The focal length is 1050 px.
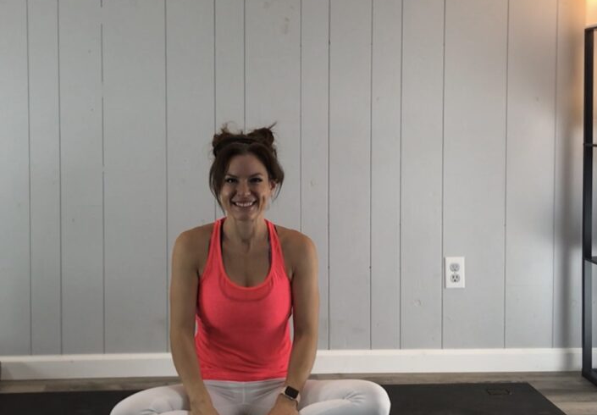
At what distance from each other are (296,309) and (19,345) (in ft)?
4.57

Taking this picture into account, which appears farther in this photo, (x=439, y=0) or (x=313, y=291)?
(x=439, y=0)

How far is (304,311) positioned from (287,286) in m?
0.08

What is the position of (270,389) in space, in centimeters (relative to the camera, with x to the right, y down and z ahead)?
(-7, 48, 275)

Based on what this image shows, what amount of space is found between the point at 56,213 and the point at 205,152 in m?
0.58

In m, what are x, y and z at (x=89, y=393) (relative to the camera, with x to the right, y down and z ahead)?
(-0.69, 0.61, 3.41)

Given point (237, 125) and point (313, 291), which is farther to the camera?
point (237, 125)

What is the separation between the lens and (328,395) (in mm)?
2716

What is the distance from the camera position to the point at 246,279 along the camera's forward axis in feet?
9.02

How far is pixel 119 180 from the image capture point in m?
3.72

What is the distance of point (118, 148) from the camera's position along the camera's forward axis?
371 cm

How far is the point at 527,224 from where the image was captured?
3890 mm

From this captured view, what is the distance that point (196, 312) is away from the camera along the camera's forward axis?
9.33 ft

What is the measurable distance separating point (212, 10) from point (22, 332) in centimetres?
134

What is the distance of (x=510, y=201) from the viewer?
3.88 m

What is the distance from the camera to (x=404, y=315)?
3.87 meters

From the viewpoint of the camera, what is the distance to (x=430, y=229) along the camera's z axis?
3.85 m

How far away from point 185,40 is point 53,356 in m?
1.23

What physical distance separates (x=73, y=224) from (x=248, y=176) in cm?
125

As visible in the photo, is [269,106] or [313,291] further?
[269,106]

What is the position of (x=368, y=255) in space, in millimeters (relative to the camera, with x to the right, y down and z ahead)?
(257, 175, 3839)
